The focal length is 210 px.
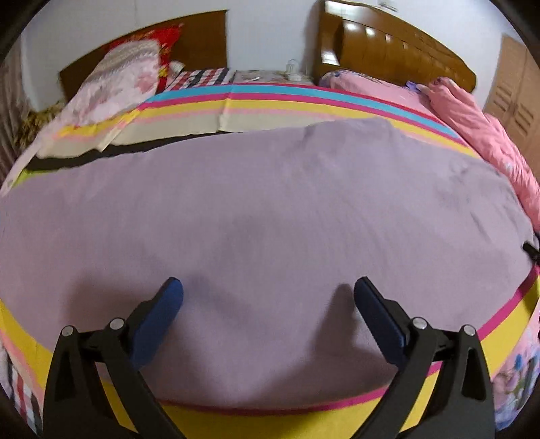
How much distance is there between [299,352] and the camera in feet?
0.304

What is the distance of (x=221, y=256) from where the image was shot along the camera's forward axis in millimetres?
123

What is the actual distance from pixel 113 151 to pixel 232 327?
25.8 cm

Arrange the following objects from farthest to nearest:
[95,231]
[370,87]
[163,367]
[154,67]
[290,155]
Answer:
[370,87]
[154,67]
[290,155]
[95,231]
[163,367]

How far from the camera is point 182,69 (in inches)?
41.33

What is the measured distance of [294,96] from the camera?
330 millimetres

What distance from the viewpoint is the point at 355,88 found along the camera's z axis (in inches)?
32.59

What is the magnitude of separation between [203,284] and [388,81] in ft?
5.660

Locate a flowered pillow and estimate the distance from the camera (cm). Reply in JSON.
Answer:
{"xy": [125, 81], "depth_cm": 64.8}

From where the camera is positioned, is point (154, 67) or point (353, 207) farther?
point (154, 67)

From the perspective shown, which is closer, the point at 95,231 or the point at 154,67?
the point at 95,231

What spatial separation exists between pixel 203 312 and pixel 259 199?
0.286 ft

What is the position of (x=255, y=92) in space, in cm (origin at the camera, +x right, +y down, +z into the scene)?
(-2.6, -24.4, 33.3)

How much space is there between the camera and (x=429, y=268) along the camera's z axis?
0.400 feet

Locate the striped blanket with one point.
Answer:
(284,422)

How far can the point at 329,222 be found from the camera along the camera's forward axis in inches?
5.61

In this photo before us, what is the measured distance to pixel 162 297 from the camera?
0.282 feet

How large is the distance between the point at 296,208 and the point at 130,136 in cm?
25.4

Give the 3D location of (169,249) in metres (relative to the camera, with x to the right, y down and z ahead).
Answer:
(-0.064, 0.017, 0.123)
